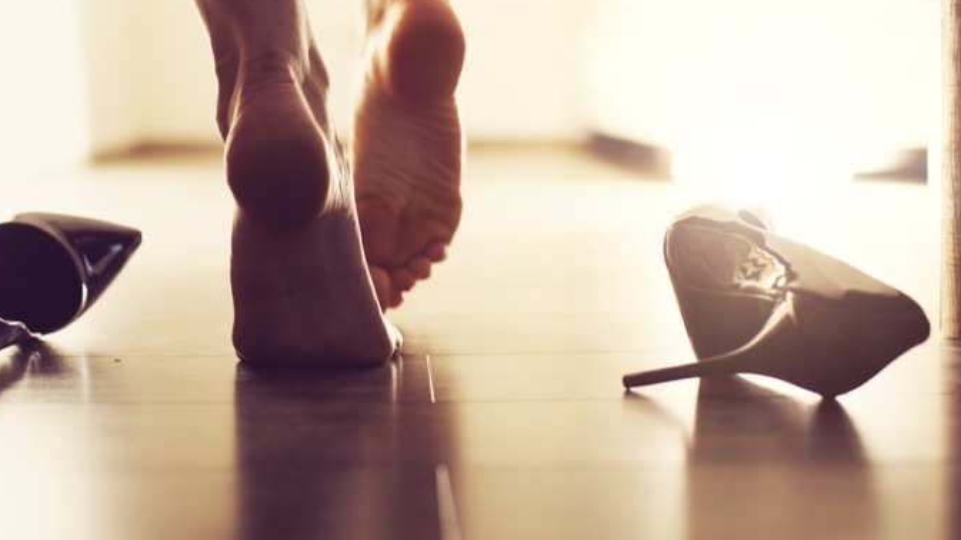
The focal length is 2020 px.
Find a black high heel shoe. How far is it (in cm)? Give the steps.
Pixel: (778, 307)
Opposite edges: (666, 263), (920, 343)
Size in the image = √((920 − 666)² + (343 − 263)²) = 266 px
Actual size ≈ 15.9 cm
Distance from the camera = focal length × actual size / size in the image = 2020 × 15.9 / 266 = 120.7 cm
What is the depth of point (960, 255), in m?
1.385
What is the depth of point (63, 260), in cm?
134.2
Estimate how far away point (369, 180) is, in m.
1.414
